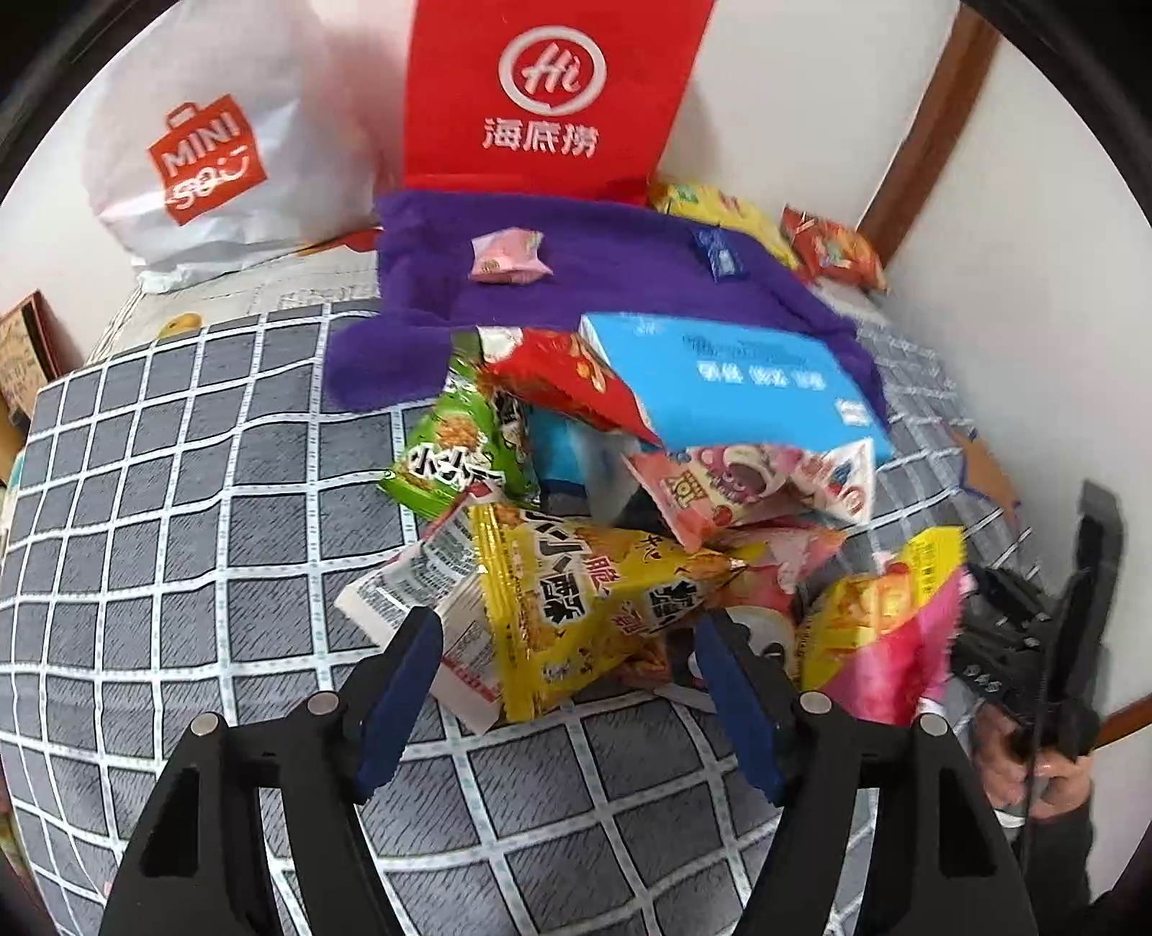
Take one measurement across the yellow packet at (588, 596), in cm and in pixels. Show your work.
Real size: about 7.9 cm
Opposite edges: (488, 615), (742, 567)
Apparent size = sqrt((742 - 488)^2 + (615 - 567)^2) = 258 px
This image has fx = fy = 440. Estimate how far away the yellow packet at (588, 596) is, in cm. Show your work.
Depth = focal length * real size / apparent size = 440 * 7.9 / 258 = 13.5 cm
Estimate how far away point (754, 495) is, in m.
0.133
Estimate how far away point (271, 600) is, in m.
0.144
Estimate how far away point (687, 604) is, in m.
0.126
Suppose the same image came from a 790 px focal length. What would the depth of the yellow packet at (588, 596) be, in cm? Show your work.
Depth = focal length * real size / apparent size = 790 * 7.9 / 258 = 24.2 cm
